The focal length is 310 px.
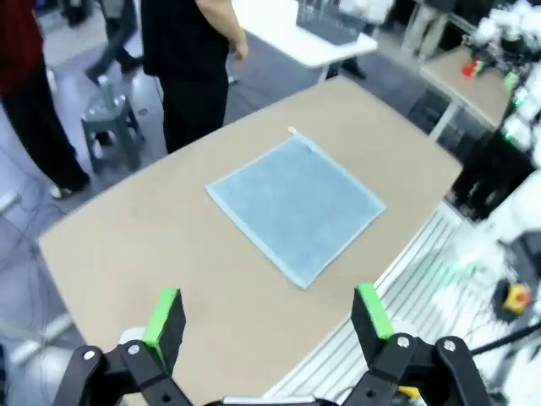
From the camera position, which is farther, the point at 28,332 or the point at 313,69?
the point at 313,69

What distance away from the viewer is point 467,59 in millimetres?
1905

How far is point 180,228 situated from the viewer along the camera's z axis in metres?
0.67

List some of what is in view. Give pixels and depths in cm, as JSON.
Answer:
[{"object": "tabletop", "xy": [170, 245], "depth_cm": 64.7}, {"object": "grey-blue towel", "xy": [296, 204], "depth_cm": 75.2}]

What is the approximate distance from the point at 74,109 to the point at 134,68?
0.66 meters

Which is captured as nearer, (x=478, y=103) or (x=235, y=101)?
(x=478, y=103)

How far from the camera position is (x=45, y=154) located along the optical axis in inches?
47.40

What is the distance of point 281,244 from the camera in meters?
0.69

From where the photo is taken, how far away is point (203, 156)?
79.4 cm

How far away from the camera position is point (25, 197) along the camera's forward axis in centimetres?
152.6

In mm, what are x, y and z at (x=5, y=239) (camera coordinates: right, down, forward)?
(-1601, 195, 1356)

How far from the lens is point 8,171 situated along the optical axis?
5.257 feet

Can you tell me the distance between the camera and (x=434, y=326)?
2.463ft

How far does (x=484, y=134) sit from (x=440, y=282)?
145.4cm

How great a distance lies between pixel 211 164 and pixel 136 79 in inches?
78.59

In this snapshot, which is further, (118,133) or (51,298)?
(118,133)

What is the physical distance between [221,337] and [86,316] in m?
0.29

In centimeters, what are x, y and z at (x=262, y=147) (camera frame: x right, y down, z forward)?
(-2.0, -16.7, 84.2)
